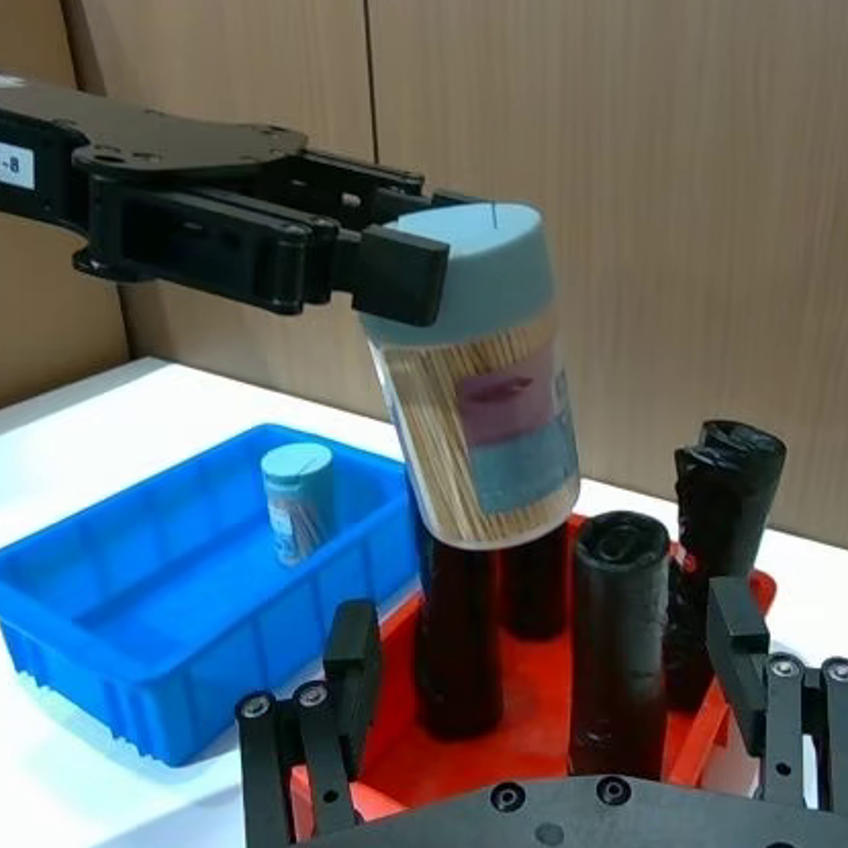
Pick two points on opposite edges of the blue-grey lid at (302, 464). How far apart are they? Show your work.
Actual size ≈ 4.7 cm
Opposite edges: (262, 464), (330, 464)
Size in the image = 330 - 262 = 68 px
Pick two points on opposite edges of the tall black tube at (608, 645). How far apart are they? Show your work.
Actual size ≈ 3.7 cm
Opposite edges: (573, 645), (661, 647)
Size in the image = √((661 - 573)² + (647 - 645)²) = 88 px
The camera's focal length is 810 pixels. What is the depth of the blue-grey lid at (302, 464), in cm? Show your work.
Depth = focal length × actual size / size in the image = 810 × 4.7 / 68 = 56.0 cm
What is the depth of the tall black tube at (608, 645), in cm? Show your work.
Depth = focal length × actual size / size in the image = 810 × 3.7 / 88 = 34.1 cm
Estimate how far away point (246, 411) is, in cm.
84.0
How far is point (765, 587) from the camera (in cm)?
45.5
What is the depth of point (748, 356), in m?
0.604
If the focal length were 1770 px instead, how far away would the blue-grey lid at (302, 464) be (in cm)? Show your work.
Depth = focal length × actual size / size in the image = 1770 × 4.7 / 68 = 122.3 cm
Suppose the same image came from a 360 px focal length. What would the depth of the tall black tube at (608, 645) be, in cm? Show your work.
Depth = focal length × actual size / size in the image = 360 × 3.7 / 88 = 15.1 cm
